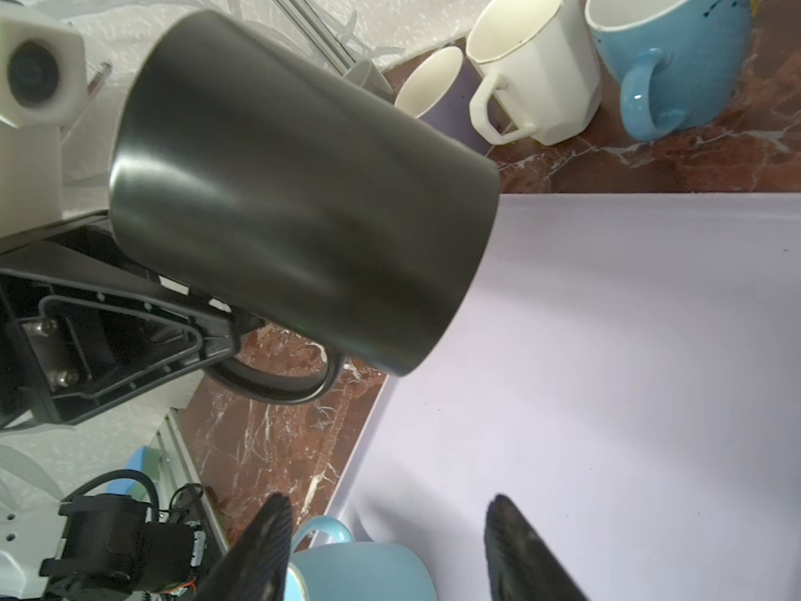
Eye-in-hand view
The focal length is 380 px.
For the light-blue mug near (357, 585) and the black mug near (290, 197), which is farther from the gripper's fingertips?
The light-blue mug.
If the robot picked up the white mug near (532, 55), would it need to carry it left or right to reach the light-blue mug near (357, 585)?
Left.
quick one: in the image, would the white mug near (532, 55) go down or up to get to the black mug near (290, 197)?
Down.
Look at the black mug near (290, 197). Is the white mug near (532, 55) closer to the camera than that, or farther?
Farther.
